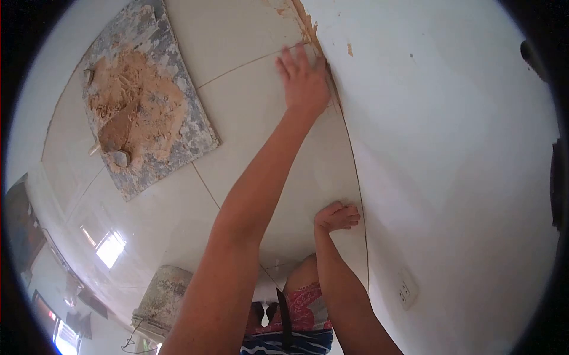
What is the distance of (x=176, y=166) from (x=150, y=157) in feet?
0.296

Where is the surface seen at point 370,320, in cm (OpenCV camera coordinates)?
(14.8, 23.8, 22.8)

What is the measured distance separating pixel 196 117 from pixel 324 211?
40.9cm

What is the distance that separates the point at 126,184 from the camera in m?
0.414

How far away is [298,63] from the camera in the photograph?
299 millimetres

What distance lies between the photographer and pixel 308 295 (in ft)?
1.462

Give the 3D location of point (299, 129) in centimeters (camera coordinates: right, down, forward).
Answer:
(2.4, -9.4, 30.6)

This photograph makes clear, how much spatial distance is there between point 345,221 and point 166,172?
1.685 feet

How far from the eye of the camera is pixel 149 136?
36.5cm

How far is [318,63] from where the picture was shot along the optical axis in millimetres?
311

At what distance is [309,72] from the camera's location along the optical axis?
0.299 meters

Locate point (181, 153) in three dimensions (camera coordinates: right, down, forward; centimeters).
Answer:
(-26.2, -7.7, 39.7)

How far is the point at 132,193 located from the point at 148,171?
0.415ft

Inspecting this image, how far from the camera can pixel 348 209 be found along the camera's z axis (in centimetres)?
48.2

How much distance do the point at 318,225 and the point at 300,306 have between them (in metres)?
0.241

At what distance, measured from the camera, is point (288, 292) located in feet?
1.620

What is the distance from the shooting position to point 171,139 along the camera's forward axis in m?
0.380
